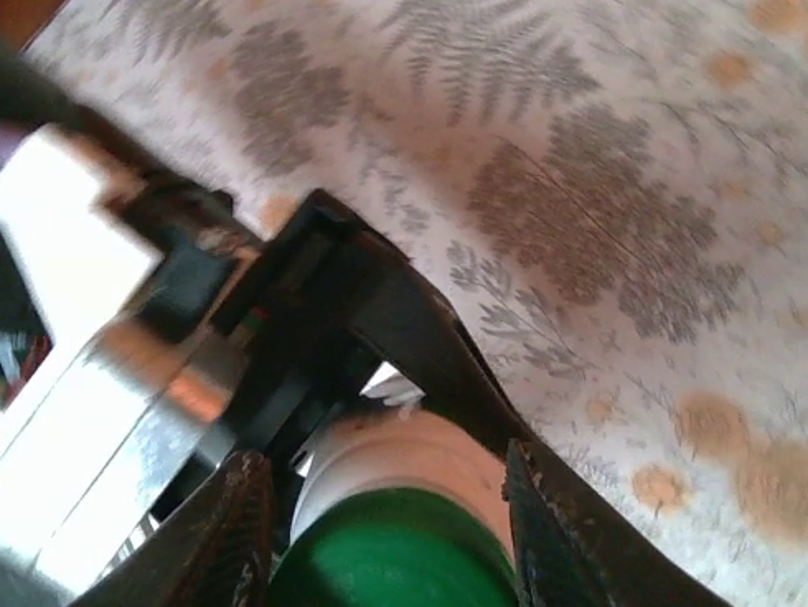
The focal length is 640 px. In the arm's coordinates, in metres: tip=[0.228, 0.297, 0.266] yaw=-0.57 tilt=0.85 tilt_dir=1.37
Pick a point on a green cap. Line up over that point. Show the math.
Green cap: at (391, 594)
Where the gripper would land: (400, 477)
Gap right in the image ≈ 0.003 m
Gap up in the image ≈ -0.015 m
Image right, in the arm's axes = (cos(yaw), sin(yaw)) = (cos(-0.57), sin(-0.57)) = (0.842, -0.540)
Image up, in the arm's axes = (-sin(yaw), cos(yaw)) = (0.540, 0.842)
Move = gap right * image right + gap up * image up = 0.003 * (0.842, -0.540) + (-0.015) * (0.540, 0.842) = (-0.006, -0.014) m
Target = tip + move = (0.228, 0.297) + (-0.006, -0.014) = (0.222, 0.283) m
Distance to move = sqrt((-0.006)^2 + (-0.014)^2) = 0.015 m
Lined up before the move (within 0.02 m)? 0.015 < 0.02, so yes
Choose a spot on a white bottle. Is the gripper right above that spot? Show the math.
White bottle: at (416, 446)
Where the gripper would land: (400, 477)
Gap right in the image ≈ -0.005 m (as if seen from straight overhead; perspective puts the point's pixel right of the landing spot)
Gap up in the image ≈ 0.005 m
Image right, in the arm's axes = (cos(yaw), sin(yaw)) = (cos(-0.57), sin(-0.57)) = (0.842, -0.540)
Image up, in the arm's axes = (-sin(yaw), cos(yaw)) = (0.540, 0.842)
Move = gap right * image right + gap up * image up = -0.005 * (0.842, -0.540) + 0.005 * (0.540, 0.842) = (-0.002, 0.007) m
Target = tip + move = (0.228, 0.297) + (-0.002, 0.007) = (0.226, 0.304) m
Distance to move = sqrt((-0.002)^2 + 0.007^2) = 0.007 m
Lined up (within 0.02 m)? 0.007 < 0.02, so yes
